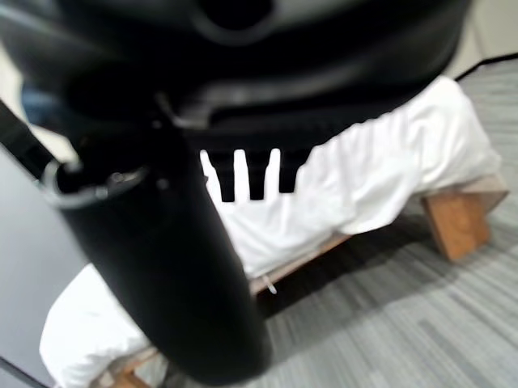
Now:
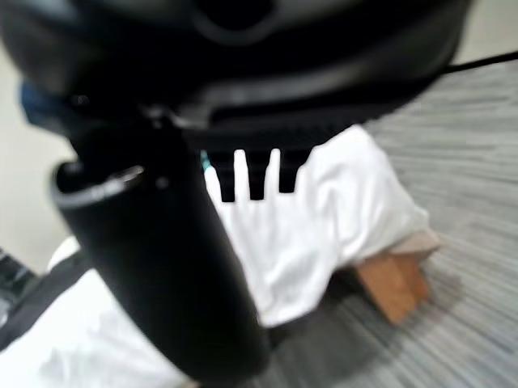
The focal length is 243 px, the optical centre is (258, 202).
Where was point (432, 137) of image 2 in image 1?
[512, 108]
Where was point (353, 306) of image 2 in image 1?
[414, 250]
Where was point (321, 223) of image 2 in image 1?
[409, 153]
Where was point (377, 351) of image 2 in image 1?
[433, 279]
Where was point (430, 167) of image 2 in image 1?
[506, 136]
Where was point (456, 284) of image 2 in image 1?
[516, 232]
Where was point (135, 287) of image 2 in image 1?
on the gripper
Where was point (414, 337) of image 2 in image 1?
[470, 269]
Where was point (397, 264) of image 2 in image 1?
[465, 204]
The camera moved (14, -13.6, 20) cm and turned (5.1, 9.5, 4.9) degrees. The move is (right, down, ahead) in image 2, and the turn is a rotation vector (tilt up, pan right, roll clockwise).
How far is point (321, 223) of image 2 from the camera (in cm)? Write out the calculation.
Match in image 1: (409, 153)
Lens distortion: small
Corrected for the turn = (409, 153) rotated by (-5.1, -9.5, -4.9) degrees = (353, 168)
Parallax in y = 168 - 223 = -55 px
Pixels from centre = 168 - 202 = -34 px
Depth = (focal length * move down - pixels from centre * move ahead) / parallax = (243 * (-13.6) - (-34) * 20) / (-55) = (-3304.8 - (-680)) / (-55) = -2624.8 / (-55) = 47.7 cm
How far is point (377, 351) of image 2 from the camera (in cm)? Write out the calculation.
Match in image 1: (433, 279)
Lens distortion: small
Corrected for the turn = (433, 279) rotated by (-5.1, -9.5, -4.9) degrees = (388, 282)
Parallax in y = 282 - 351 = -69 px
Pixels from centre = 282 - 202 = 80 px
Depth = (focal length * move down - pixels from centre * move ahead) / parallax = (243 * (-13.6) - 80 * 20) / (-69) = (-3304.8 - 1600) / (-69) = -4904.8 / (-69) = 71.1 cm
